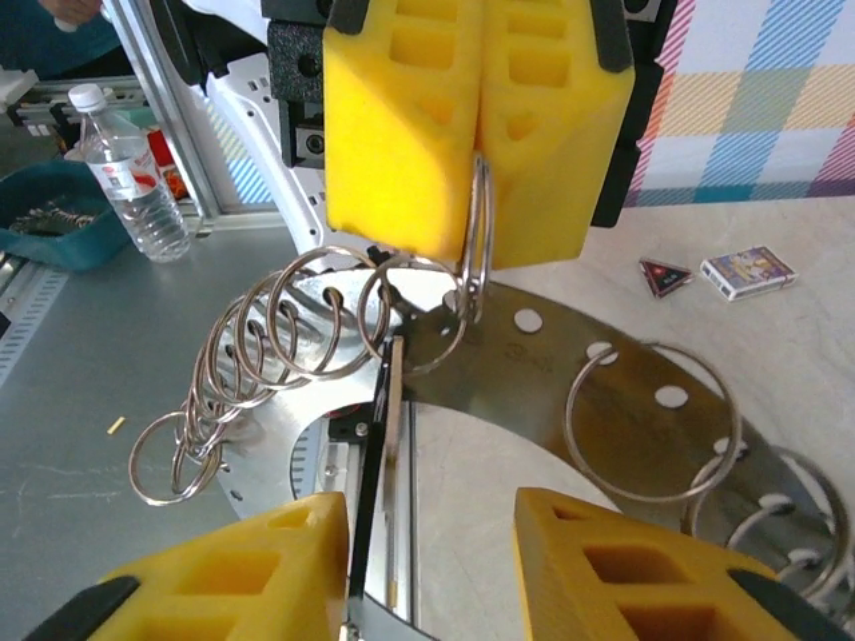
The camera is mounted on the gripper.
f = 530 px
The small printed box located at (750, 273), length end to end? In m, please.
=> 0.092 m
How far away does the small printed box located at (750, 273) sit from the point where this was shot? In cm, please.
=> 62.0 cm
